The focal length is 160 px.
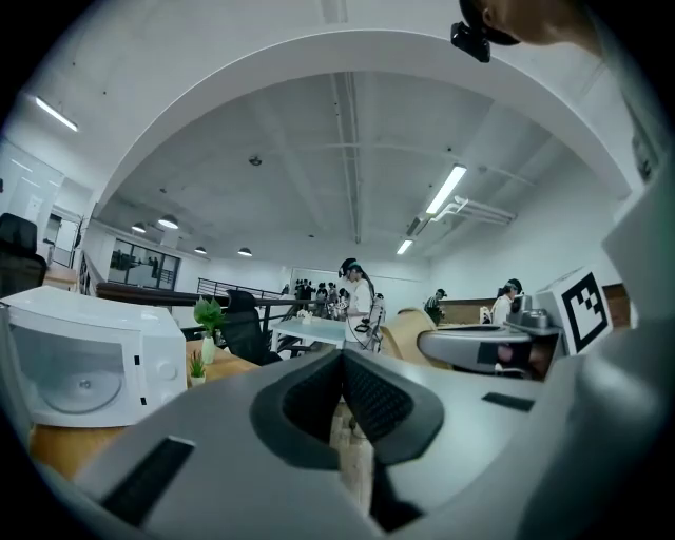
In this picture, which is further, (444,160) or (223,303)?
(444,160)

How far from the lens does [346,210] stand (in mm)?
3960

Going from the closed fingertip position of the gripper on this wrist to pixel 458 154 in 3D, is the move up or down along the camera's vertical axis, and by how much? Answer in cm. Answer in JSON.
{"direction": "up", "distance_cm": 172.9}

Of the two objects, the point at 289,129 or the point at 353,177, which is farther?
the point at 353,177

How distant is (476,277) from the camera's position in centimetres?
272.8

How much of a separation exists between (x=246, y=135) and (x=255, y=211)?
2.464 meters

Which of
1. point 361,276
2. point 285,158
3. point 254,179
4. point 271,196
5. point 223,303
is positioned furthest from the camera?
point 271,196

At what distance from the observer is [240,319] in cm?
106.1

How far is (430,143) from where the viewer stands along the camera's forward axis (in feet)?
5.452

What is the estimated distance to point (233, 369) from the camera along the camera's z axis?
54.8 cm

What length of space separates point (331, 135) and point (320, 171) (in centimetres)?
81.9

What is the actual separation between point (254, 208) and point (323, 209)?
76.84 inches

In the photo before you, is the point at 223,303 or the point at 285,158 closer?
the point at 223,303

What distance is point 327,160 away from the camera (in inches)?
98.53

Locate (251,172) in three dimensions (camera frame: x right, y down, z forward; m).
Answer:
(-1.740, -2.033, 2.762)

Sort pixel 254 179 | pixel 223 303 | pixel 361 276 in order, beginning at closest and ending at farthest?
1. pixel 223 303
2. pixel 361 276
3. pixel 254 179

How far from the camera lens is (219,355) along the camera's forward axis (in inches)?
24.50

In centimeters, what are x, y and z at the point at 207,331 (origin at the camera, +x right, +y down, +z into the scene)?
(-52.6, 25.2, 52.3)

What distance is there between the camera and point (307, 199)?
11.829 feet

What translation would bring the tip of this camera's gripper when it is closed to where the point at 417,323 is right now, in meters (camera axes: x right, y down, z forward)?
(0.080, 0.004, 0.047)

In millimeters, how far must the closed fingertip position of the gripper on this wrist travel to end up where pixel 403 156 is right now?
2859

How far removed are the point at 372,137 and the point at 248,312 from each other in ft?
8.398

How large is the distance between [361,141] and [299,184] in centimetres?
165.6

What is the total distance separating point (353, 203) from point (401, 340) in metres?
3.704

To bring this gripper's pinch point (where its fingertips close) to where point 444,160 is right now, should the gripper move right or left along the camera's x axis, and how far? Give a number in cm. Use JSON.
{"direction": "right", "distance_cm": 166.0}

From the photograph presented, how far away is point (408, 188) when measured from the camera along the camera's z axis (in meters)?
2.694

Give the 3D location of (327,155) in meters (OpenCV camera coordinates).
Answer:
(-0.140, -1.977, 2.381)
